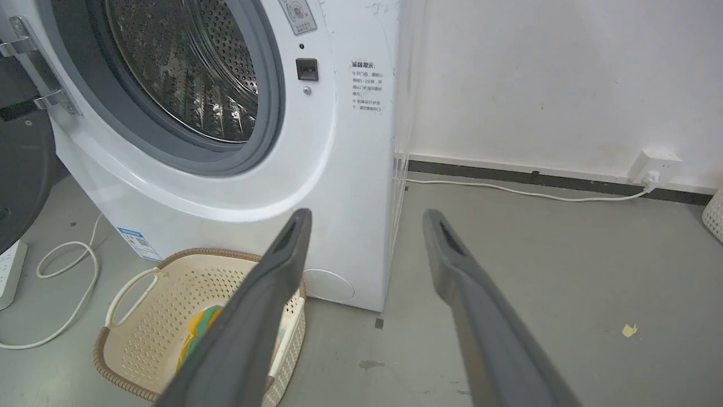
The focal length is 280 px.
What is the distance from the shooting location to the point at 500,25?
2.096 feet

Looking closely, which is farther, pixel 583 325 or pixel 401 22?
pixel 583 325

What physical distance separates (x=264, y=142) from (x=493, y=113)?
66.4cm

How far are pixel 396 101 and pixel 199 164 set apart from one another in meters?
0.328

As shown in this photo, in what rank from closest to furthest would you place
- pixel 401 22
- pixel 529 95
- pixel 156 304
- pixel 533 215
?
pixel 401 22
pixel 156 304
pixel 529 95
pixel 533 215

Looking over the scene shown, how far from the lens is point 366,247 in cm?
42.5

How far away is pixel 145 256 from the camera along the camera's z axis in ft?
2.150

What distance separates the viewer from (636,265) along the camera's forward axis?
2.101 ft

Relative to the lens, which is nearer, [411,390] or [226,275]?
[411,390]

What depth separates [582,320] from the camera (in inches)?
21.83

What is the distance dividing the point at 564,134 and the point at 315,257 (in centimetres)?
76.0

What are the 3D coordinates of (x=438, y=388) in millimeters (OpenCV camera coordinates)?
(139, 332, 477)

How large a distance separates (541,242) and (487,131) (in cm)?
34.2

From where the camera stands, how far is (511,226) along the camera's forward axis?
75.2cm

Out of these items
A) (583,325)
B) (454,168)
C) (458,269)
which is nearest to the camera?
(458,269)

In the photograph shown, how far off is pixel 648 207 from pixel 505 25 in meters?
0.689

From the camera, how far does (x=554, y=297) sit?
1.951 feet

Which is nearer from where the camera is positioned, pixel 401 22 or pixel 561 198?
pixel 401 22

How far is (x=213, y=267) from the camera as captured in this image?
21.66 inches

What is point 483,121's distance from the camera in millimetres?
791

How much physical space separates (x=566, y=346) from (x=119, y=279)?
1.010 metres

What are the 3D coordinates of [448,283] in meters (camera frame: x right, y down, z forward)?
(0.027, 0.025, 0.083)

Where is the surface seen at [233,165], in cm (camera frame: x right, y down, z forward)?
(-18.5, -5.1, 40.5)
